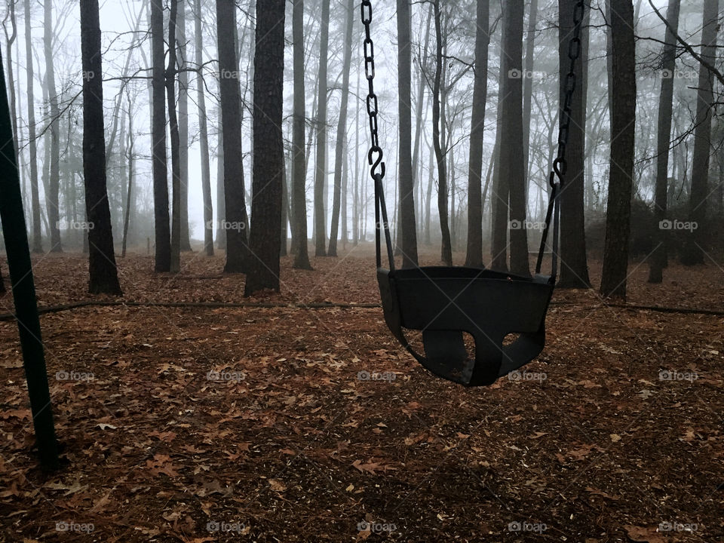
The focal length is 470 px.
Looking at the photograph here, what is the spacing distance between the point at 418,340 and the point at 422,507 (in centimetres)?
293

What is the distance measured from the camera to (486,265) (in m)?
13.4

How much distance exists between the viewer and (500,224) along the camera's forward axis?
11055 mm

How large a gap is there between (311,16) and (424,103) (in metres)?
9.34

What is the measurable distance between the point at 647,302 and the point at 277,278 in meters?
6.19

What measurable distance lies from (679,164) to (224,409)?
93.1 feet

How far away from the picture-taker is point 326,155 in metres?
29.0

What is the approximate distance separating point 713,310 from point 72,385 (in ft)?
25.3

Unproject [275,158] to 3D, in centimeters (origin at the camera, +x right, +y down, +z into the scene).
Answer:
(-134, -175, 733)

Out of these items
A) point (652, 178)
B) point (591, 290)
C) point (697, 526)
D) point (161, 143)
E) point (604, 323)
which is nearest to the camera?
point (697, 526)

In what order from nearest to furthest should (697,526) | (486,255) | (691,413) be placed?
(697,526), (691,413), (486,255)

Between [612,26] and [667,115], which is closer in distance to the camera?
[612,26]

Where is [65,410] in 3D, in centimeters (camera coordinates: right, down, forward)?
(-213, 100, 339)

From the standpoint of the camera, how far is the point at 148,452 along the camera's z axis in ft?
9.95

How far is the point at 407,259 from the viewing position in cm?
1115

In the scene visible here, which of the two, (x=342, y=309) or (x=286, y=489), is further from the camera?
(x=342, y=309)

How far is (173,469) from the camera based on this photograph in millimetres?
2893

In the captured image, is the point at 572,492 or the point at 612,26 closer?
the point at 572,492

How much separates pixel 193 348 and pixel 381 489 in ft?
8.54

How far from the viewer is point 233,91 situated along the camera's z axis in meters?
10.4

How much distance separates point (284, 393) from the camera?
3961 millimetres

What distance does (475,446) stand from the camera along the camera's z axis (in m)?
3.41

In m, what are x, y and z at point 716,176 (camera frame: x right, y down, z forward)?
(11.57, -3.11, 15.37)
